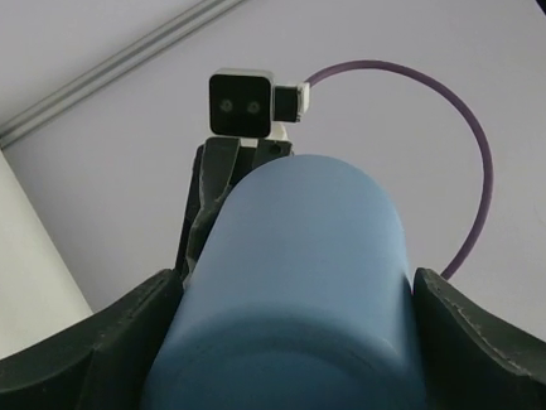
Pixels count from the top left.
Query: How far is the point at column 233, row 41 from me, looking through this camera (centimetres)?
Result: Approx. 88.8 centimetres
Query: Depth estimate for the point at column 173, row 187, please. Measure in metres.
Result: Approx. 0.880 metres
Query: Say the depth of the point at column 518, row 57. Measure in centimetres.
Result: Approx. 84.9 centimetres
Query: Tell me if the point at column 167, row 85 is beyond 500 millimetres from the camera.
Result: Yes
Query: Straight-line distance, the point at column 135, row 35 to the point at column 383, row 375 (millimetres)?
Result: Approx. 877 millimetres
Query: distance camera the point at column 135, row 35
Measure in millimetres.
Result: Approx. 863 millimetres
